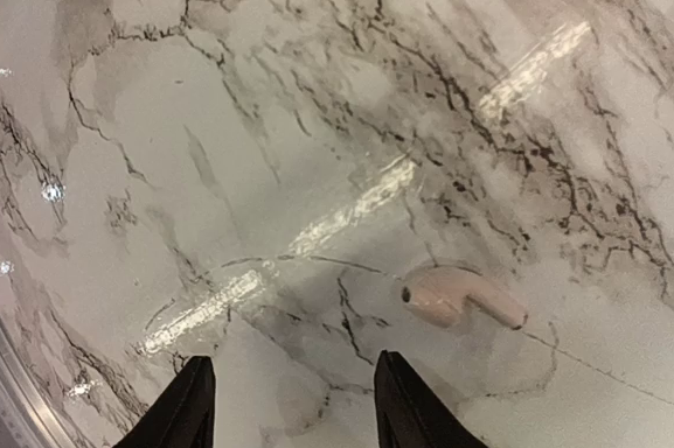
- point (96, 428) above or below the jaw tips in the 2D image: below
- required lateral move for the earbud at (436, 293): right
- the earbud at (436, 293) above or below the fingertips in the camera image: above
